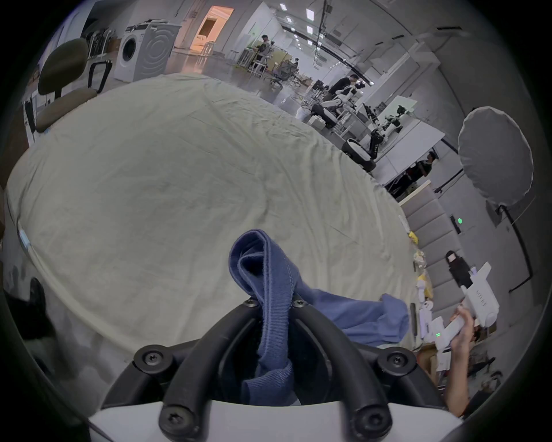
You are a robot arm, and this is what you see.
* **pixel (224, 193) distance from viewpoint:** 314 mm
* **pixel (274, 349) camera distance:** 70 mm
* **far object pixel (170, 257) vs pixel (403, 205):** pixel (403, 205)
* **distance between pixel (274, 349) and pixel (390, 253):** 745 mm
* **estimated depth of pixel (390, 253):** 609 mm
